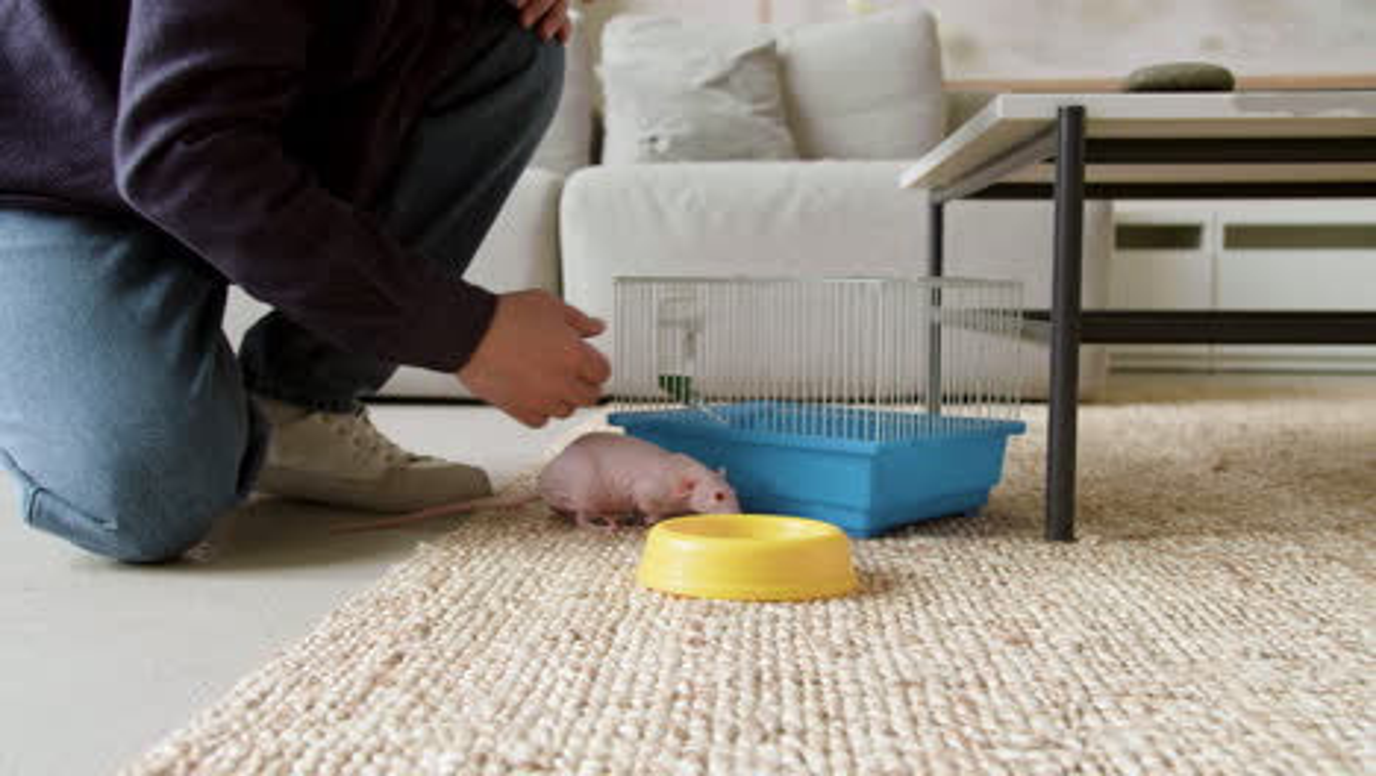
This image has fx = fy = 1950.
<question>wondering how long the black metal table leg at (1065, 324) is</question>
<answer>approximately 42.9cm</answer>
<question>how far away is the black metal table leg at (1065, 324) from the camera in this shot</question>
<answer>approximately 194.9cm</answer>
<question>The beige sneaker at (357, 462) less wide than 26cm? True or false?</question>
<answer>true</answer>
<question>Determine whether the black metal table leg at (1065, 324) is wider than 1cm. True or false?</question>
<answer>true</answer>
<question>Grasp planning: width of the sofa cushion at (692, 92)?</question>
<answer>approximately 36.6cm</answer>
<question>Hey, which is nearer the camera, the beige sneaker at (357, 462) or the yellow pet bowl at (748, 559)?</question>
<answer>the yellow pet bowl</answer>
